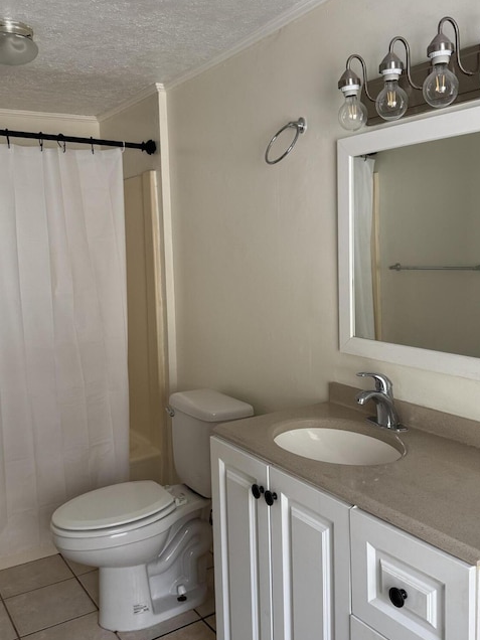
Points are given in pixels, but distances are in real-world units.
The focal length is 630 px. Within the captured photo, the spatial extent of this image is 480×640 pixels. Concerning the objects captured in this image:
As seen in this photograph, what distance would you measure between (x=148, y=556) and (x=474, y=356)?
1.40 metres

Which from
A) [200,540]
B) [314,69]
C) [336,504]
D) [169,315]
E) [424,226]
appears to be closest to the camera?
[336,504]

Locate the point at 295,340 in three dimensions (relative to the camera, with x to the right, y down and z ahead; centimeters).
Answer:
(20, 7, 225)

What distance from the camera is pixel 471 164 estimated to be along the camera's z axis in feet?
5.10

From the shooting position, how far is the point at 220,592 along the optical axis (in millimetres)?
1905

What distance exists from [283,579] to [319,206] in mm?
1146

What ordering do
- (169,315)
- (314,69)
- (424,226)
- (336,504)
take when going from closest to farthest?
(336,504) → (424,226) → (314,69) → (169,315)

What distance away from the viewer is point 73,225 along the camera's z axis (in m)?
2.87

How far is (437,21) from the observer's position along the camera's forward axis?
5.29 feet

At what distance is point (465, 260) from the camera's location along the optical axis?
5.26 feet

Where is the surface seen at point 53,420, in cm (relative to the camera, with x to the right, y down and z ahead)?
(-84, 45, 289)

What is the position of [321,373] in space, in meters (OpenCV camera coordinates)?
(0.28, 0.18, 2.13)

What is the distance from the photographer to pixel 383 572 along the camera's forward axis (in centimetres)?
127

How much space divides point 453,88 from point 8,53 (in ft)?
5.15

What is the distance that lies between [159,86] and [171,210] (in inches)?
22.1

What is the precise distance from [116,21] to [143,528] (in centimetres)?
174

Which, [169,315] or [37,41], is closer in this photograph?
[37,41]

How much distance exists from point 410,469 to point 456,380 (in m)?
0.31

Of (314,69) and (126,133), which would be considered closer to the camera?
(314,69)

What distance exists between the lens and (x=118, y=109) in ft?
11.0

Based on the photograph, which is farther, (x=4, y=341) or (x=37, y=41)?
(x=4, y=341)

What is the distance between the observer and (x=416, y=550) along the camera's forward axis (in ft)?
3.85

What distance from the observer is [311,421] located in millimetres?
1884
